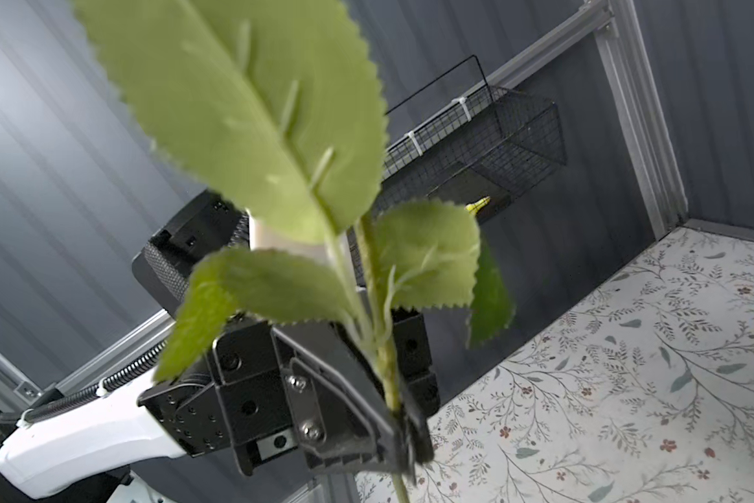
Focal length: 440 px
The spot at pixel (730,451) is 0.0 centimeters above the tabletop.
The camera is 48.2 centimeters above the tabletop.
